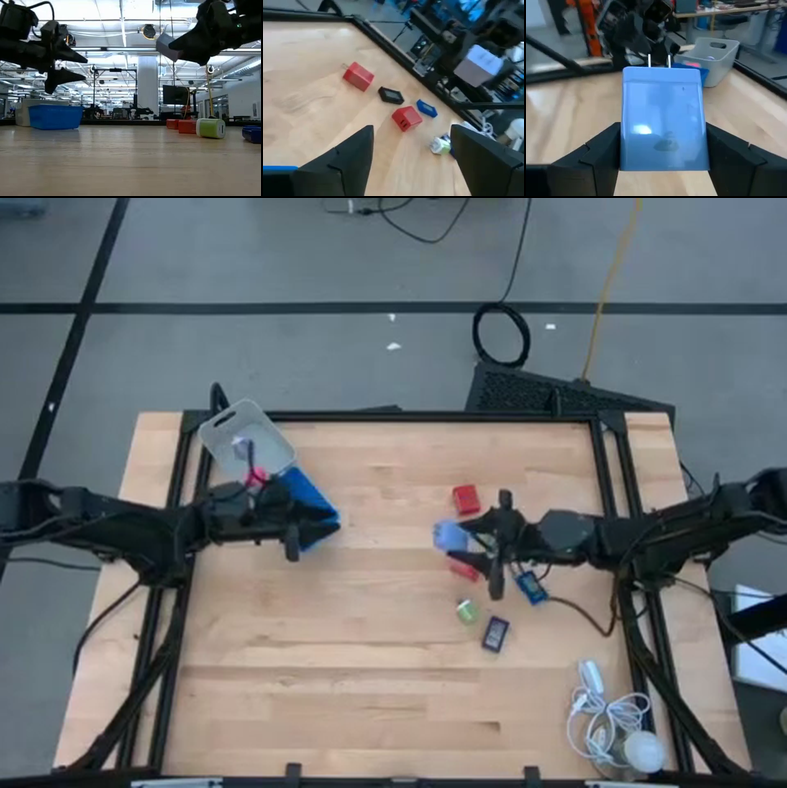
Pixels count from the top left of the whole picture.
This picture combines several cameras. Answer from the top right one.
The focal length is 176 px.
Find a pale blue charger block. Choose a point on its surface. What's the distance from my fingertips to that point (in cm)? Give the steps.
Where the fingertips would meet: at (660, 128), depth ~ 10.9 cm
Pale blue charger block: at (664, 116), depth ~ 8.9 cm
Forward = object depth - fingertip depth = 8.9 - 10.9 = -2.0 cm
Right of the fingertips ~ 0.0 cm
Down from the fingertips ~ -0.9 cm
Straight-line distance = sqrt(forward**2 + right**2 + down**2) = sqrt((-2.0)**2 + 0.0**2 + (-0.9)**2) = 2.2 cm
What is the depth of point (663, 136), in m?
0.09
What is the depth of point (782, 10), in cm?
240.7
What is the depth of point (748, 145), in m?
0.07
